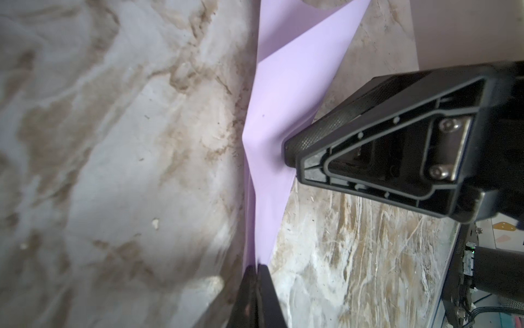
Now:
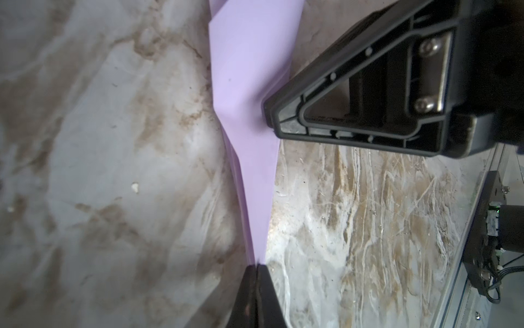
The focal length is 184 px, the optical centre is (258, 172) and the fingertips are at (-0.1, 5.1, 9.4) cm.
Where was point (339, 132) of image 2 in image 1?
[358, 185]
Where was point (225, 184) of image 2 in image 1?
[241, 221]
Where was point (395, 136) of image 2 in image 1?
[410, 196]
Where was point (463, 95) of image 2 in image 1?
[473, 170]
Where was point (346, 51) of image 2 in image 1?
[376, 115]
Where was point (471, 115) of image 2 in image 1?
[479, 189]
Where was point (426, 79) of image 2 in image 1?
[442, 150]
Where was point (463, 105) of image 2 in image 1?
[472, 178]
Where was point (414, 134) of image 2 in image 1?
[427, 196]
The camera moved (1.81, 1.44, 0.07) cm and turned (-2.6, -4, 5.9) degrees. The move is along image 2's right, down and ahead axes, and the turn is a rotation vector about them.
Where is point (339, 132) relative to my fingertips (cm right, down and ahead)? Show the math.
Match in image 1: (358, 185)
Lens distortion: small
Corrected for the turn = (358, 185) rotated by (2.6, 4, -5.9) degrees = (376, 166)
Shift in x = 376 - 339 = 37 px
Pixels from centre = 376 - 258 = 118 px
Depth = (focal length * move right - pixels from centre * move ahead) / shift = (184 * 1.81 - 118 * 0.07) / 37 = (333.04 - 8.26) / 37 = 324.78 / 37 = 8.8 cm
Right of the camera = (x - centre x) * depth / focal length = (339 - 258) * 8.8 / 184 = 3.9 cm
Down from the camera = (y - centre y) * depth / focal length = (132 - 172) * 8.8 / 184 = -1.9 cm
Offset = (right, down, depth) - fingertips = (3.9, -1.9, 8.8) - (-0.1, 5.1, 9.4) = (4.0, -7.0, -0.6) cm
Between the fingers? no
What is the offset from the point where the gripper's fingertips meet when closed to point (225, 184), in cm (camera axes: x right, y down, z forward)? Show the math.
Match in image 1: (241, 221)
Lens distortion: small
Corrected for the turn = (241, 221) rotated by (2.6, 4, -5.9) degrees = (259, 213)
Shift in x = 259 - 225 = 34 px
Pixels from centre = 259 - 258 = 1 px
Depth = (focal length * move right - pixels from centre * move ahead) / shift = (184 * 1.81 - 1 * 0.07) / 34 = (333.04 - 0.07) / 34 = 332.97 / 34 = 9.8 cm
Right of the camera = (x - centre x) * depth / focal length = (225 - 258) * 9.8 / 184 = -1.8 cm
Down from the camera = (y - centre y) * depth / focal length = (184 - 172) * 9.8 / 184 = 0.6 cm
Offset = (right, down, depth) - fingertips = (-1.8, 0.6, 9.8) - (-0.1, 5.1, 9.4) = (-1.7, -4.5, 0.4) cm
Between the fingers? no
